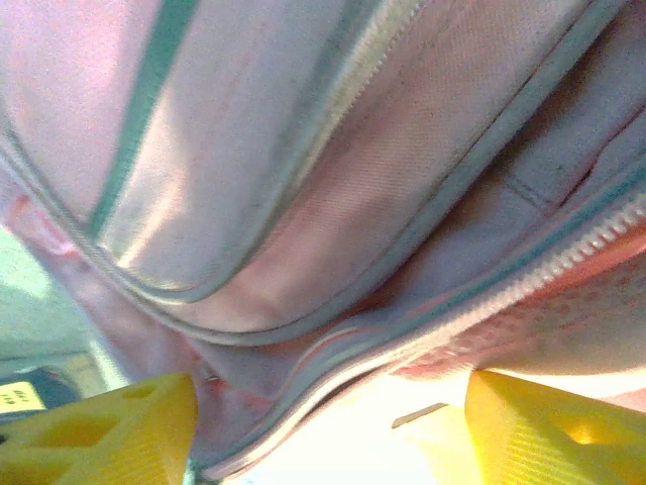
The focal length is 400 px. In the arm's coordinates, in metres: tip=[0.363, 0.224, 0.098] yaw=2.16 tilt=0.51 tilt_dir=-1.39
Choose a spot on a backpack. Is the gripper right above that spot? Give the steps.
Backpack: at (471, 199)
Going straight down, the gripper lands at: (330, 393)
Error right in the picture ≈ 0.026 m
Error up in the picture ≈ 0.044 m
Picture right, in the arm's axes = (cos(yaw), sin(yaw)) = (cos(2.16), sin(2.16)) = (-0.556, 0.831)
Picture up, in the arm's axes = (-sin(yaw), cos(yaw)) = (-0.831, -0.556)
Move = error right · picture right + error up · picture up = 0.026 · (-0.556, 0.831) + 0.044 · (-0.831, -0.556) = (-0.051, -0.003) m
Goal = tip + move = (0.363, 0.224) + (-0.051, -0.003) = (0.312, 0.221) m
Distance to move = √((-0.051)² + (-0.003)²) = 0.051 m
Lined up (within 0.02 m)? 0.051 ≥ 0.02, so no
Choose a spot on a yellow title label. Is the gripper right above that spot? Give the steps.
Yellow title label: at (18, 396)
Going straight down, the gripper lands at: (330, 393)
Error right in the picture ≈ -0.354 m
Error up in the picture ≈ -0.163 m
Picture right, in the arm's axes = (cos(yaw), sin(yaw)) = (cos(2.16), sin(2.16)) = (-0.556, 0.831)
Picture up, in the arm's axes = (-sin(yaw), cos(yaw)) = (-0.831, -0.556)
Move = error right · picture right + error up · picture up = -0.354 · (-0.556, 0.831) + (-0.163) · (-0.831, -0.556) = (0.332, -0.204) m
Goal = tip + move = (0.363, 0.224) + (0.332, -0.204) = (0.695, 0.020) m
Distance to move = √(0.332² + (-0.204)²) = 0.390 m
Lined up (within 0.02 m)? 0.390 ≥ 0.02, so no
